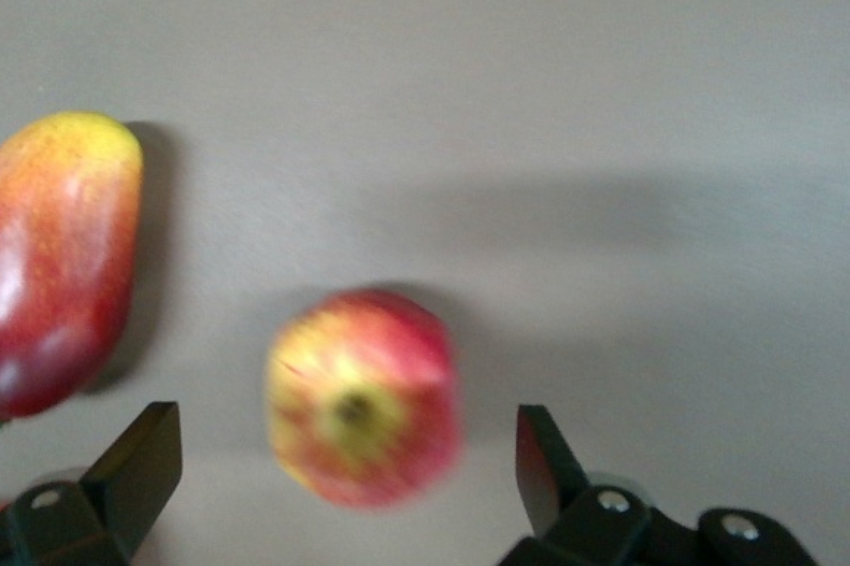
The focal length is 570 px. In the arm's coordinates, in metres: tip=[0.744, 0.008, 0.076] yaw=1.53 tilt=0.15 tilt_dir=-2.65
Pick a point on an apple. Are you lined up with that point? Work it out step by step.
Apple: at (365, 422)
Spot straight below the gripper: (353, 423)
Offset right in the picture ≈ 0.003 m
Offset up in the picture ≈ 0.000 m
Picture right, in the arm's axes = (cos(yaw), sin(yaw)) = (cos(1.53), sin(1.53)) = (0.041, 0.999)
Picture up, in the arm's axes = (-sin(yaw), cos(yaw)) = (-0.999, 0.041)
Move = offset right × picture right + offset up × picture up = 0.003 × (0.041, 0.999) + 0.000 × (-0.999, 0.041) = (0.000, 0.003) m
Goal = tip + move = (0.744, 0.008) + (0.000, 0.003) = (0.744, 0.011) m
Distance to move = √(0.000² + 0.003²) = 0.003 m
Lined up (within 0.02 m)? 0.003 < 0.02, so yes
